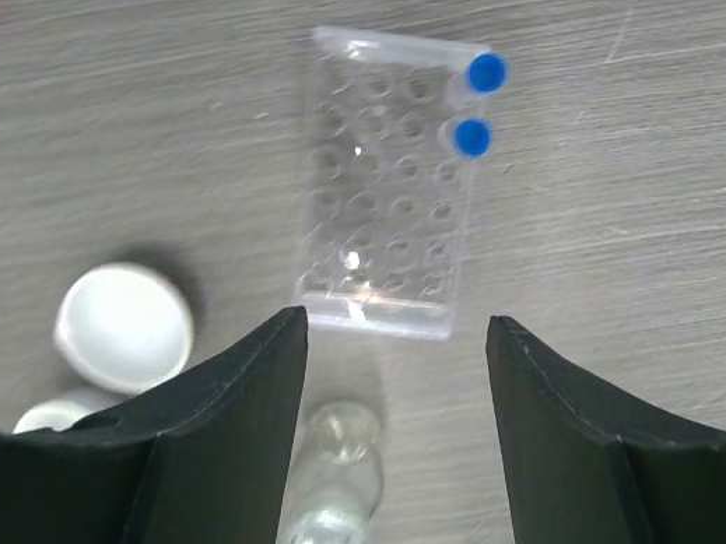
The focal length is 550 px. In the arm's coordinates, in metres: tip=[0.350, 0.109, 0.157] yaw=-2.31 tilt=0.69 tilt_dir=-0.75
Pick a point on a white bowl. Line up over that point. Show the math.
White bowl: pixel (125, 326)
Going straight down, the gripper lands at: (398, 251)
Offset right in the picture ≈ -0.138 m
Offset up in the picture ≈ -0.036 m
Picture right, in the arm's axes = (cos(yaw), sin(yaw)) = (cos(-2.31), sin(-2.31)) = (-0.674, -0.739)
Picture up, in the arm's axes = (-sin(yaw), cos(yaw)) = (0.739, -0.674)
Move = offset right × picture right + offset up × picture up = -0.138 × (-0.674, -0.739) + (-0.036) × (0.739, -0.674) = (0.066, 0.126) m
Goal = tip + move = (0.350, 0.109) + (0.066, 0.126) = (0.416, 0.235) m
Length of the move = √(0.066² + 0.126²) = 0.142 m
Lined up already (within 0.02 m)? 0.142 ≥ 0.02, so no
